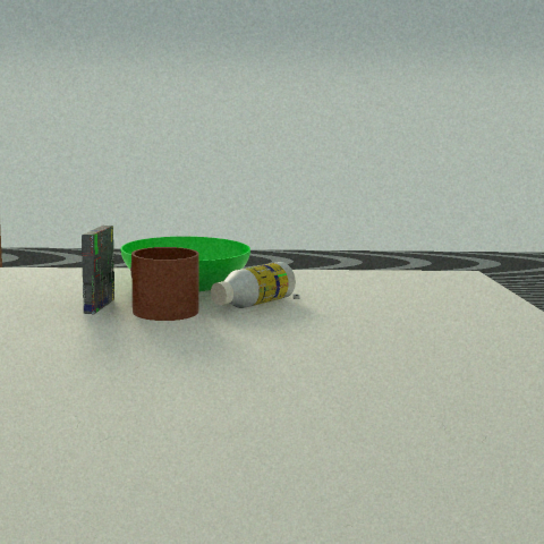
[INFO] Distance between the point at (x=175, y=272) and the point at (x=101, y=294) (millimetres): 119 millimetres
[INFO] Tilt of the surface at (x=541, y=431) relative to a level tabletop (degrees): 0°
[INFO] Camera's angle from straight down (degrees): 77°
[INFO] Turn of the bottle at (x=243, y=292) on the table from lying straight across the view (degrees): 48°
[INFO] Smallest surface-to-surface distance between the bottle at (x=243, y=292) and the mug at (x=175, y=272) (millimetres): 16 millimetres
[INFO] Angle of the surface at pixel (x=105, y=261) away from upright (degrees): 0°
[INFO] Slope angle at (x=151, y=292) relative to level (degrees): 90°
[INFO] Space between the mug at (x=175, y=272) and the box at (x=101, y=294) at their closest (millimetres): 23 millimetres
